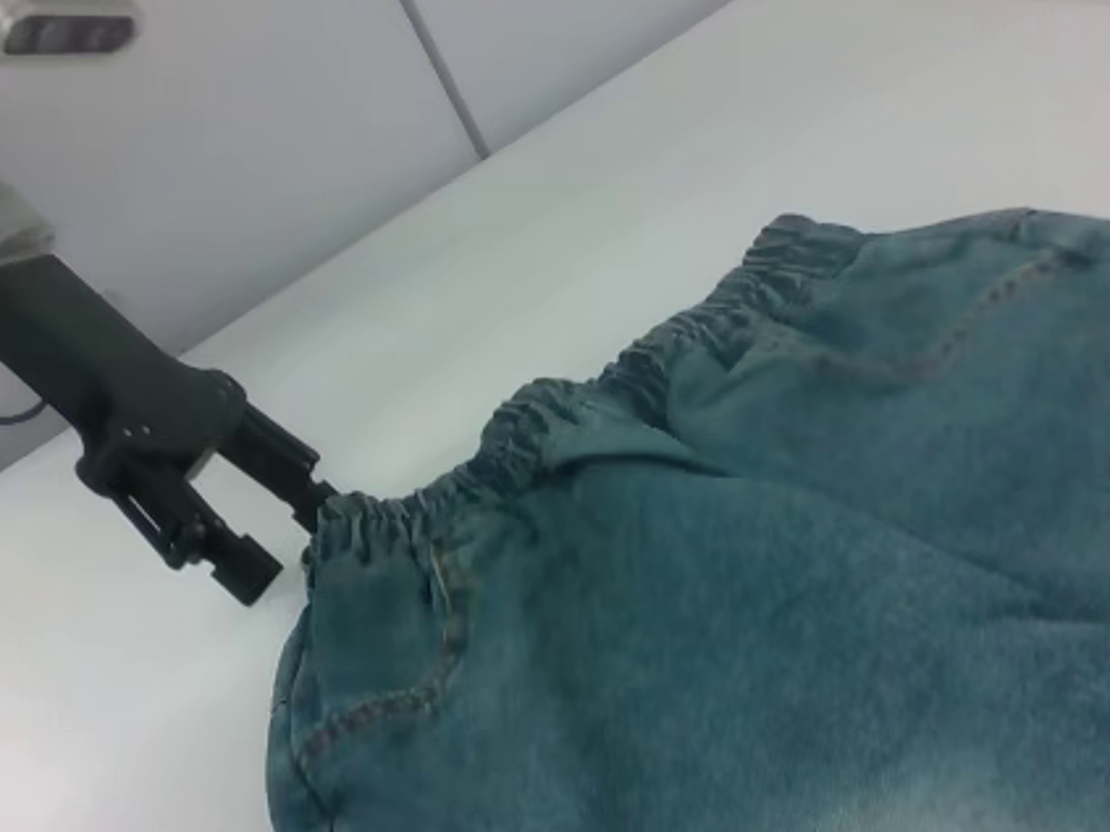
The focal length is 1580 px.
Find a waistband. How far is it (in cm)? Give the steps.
Position in the image: (617, 400)
Endpoints: (351, 553), (861, 232)
Size in pixels = √((861 − 351)² + (553 − 232)²) = 603 px
True size ≈ 23.1 cm
Depth = focal length × true size ÷ size in pixels = 1580 × 23.1 ÷ 603 = 60.5 cm
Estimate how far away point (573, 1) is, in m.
0.89
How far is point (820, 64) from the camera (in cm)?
78.0
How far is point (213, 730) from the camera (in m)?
0.56
